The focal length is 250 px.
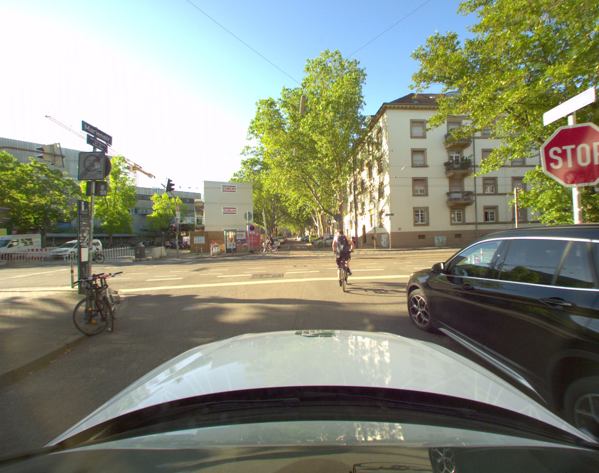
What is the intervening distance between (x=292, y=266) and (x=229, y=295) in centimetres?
643

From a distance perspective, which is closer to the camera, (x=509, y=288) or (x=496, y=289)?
(x=509, y=288)

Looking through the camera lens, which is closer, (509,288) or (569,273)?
(569,273)

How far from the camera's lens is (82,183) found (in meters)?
5.35

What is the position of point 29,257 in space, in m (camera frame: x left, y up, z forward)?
(28.16, -2.16, 27.12)

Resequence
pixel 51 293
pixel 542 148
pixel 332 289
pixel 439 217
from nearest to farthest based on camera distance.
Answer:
pixel 542 148
pixel 332 289
pixel 51 293
pixel 439 217

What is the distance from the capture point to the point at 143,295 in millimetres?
7827

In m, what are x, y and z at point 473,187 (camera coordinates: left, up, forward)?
(-19.25, 5.28, 26.15)

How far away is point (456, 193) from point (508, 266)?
29.0 metres

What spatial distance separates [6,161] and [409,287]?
635 cm

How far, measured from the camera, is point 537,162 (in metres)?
3.50

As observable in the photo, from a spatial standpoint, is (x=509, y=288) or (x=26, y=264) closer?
(x=509, y=288)

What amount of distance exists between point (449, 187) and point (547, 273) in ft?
94.0

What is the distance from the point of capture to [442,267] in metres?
3.28

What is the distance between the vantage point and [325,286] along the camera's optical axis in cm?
756

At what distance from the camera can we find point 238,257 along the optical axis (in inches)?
871

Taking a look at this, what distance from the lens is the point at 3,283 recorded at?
11.6 meters

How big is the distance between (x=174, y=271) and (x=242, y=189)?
70.0 ft

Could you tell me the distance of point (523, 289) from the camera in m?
2.00

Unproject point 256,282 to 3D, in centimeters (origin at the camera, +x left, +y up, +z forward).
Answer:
(153, -162, 896)

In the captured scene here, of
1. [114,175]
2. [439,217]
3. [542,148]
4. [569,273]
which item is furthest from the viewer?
[439,217]

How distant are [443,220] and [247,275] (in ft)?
78.1

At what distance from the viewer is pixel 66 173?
5.23m
